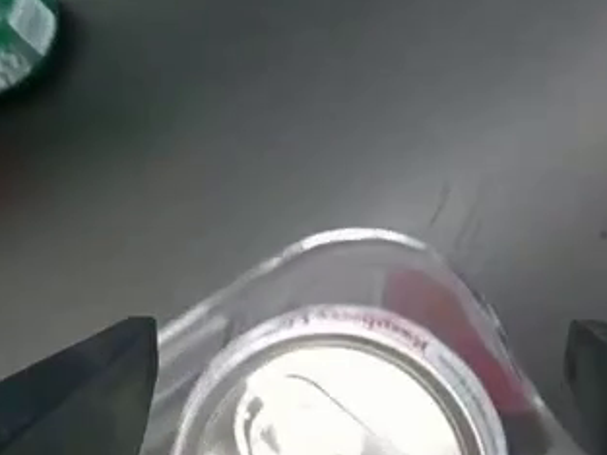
Depth reading at the point at 357,155 (cm)? -> 24.9 cm
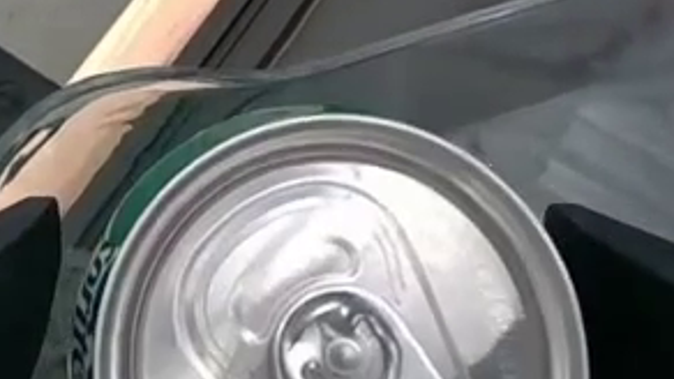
Depth reading at the point at 645,174 (cm)? -> 23.2 cm
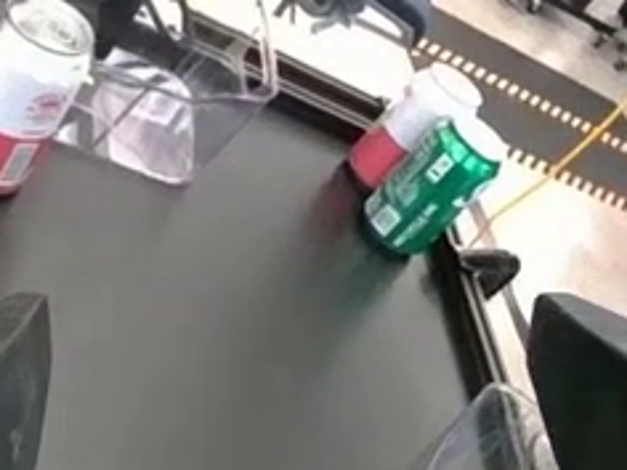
Depth reading at the point at 176,46 (cm)? -> 65.1 cm
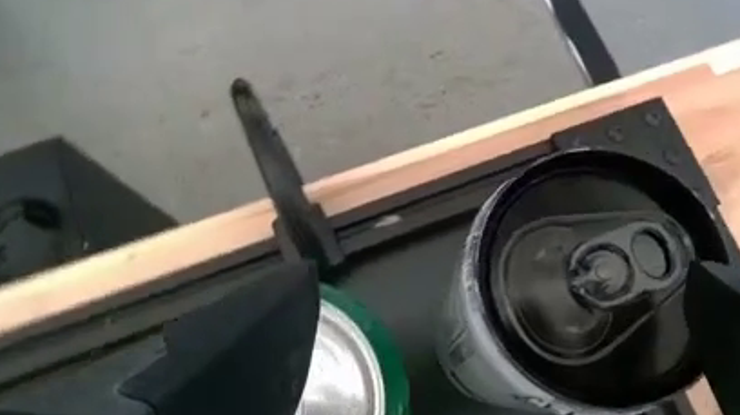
Depth reading at the point at 55,165 (cm)? -> 61.2 cm
